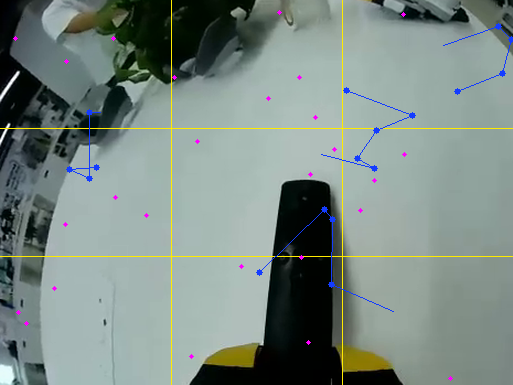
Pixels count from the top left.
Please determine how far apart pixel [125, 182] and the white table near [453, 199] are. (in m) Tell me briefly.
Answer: About 0.420 metres apart.
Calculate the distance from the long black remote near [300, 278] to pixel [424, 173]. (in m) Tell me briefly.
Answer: About 0.132 metres apart.
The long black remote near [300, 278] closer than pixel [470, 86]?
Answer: Yes
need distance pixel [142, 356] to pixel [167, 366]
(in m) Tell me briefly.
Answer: It comes to 0.045 metres.
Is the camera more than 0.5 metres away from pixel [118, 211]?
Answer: No
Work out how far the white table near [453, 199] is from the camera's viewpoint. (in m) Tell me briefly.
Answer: Close to 0.133 metres.
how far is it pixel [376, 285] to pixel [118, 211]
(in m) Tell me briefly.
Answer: Close to 0.352 metres.
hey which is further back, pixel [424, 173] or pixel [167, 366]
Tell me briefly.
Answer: pixel [167, 366]
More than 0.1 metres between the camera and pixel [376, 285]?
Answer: Yes
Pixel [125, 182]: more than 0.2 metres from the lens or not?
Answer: Yes
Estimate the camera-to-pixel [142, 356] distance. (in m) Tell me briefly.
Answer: About 0.197 metres from the camera.
